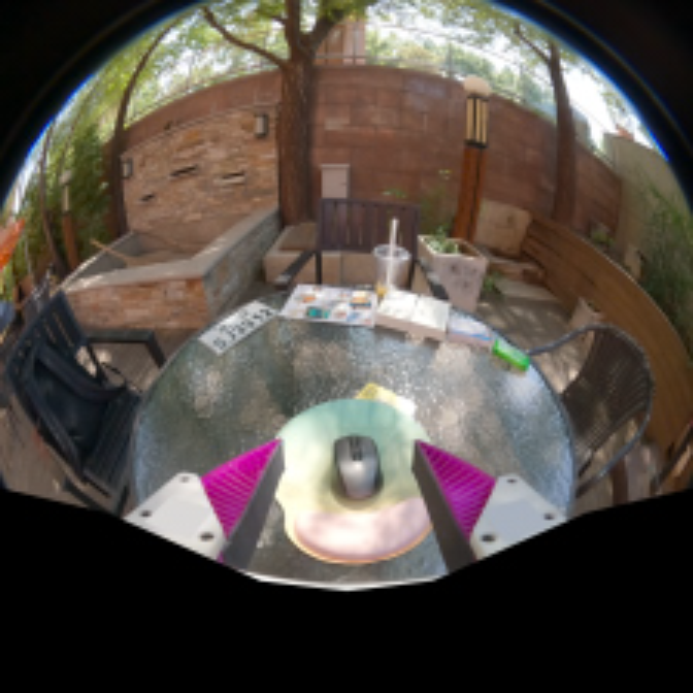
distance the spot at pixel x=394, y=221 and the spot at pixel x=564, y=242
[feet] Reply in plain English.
I get 9.8 feet.

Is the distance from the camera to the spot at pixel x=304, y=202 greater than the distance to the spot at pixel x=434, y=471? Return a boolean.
True

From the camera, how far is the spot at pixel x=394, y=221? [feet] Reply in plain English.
Approximately 1.9 feet.

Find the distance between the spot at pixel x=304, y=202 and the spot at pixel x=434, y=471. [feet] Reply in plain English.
Around 11.1 feet.

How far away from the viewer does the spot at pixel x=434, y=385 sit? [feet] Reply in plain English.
1.5 feet, roughly.

